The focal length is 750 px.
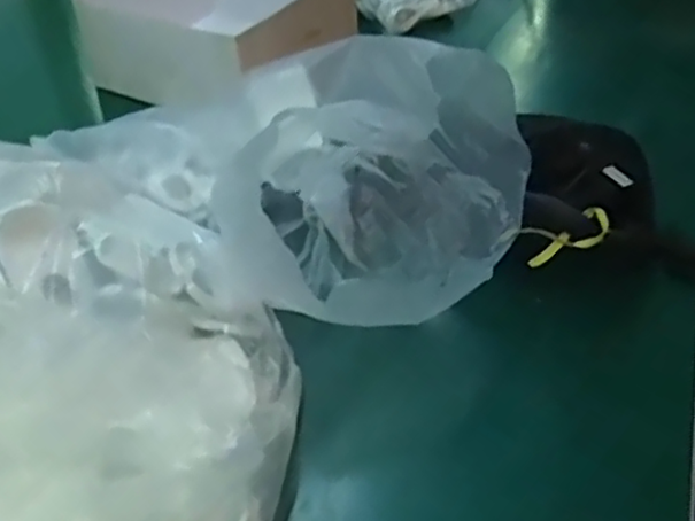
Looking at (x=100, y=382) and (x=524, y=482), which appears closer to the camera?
(x=100, y=382)

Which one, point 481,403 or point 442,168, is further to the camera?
point 481,403

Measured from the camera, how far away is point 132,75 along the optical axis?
0.726m

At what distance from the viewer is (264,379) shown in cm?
43.8

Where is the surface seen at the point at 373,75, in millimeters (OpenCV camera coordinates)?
(19, -134, 541)

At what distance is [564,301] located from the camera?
0.542 metres

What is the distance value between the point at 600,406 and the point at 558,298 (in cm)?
10.5

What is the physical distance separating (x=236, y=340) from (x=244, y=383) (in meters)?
0.029

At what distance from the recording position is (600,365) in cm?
56.9

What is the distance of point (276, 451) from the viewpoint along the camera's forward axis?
1.268 feet

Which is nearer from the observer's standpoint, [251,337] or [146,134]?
[251,337]

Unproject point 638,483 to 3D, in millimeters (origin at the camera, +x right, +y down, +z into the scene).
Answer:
(229, 177, 597)

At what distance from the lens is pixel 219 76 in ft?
2.192

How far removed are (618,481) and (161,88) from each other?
1.763ft

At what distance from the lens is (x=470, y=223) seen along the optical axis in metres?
0.490

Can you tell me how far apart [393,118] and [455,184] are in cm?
6.3

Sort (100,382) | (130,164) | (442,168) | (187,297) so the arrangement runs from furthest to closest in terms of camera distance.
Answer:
(130,164) → (442,168) → (187,297) → (100,382)

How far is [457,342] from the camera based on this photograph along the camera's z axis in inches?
22.64

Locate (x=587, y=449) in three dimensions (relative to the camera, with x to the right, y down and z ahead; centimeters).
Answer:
(19.0, 15.0, 59.6)

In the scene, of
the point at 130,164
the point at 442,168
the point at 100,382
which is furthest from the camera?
the point at 130,164

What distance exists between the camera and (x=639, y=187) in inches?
22.16

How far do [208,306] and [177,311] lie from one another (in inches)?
0.72

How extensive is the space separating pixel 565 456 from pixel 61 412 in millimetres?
406
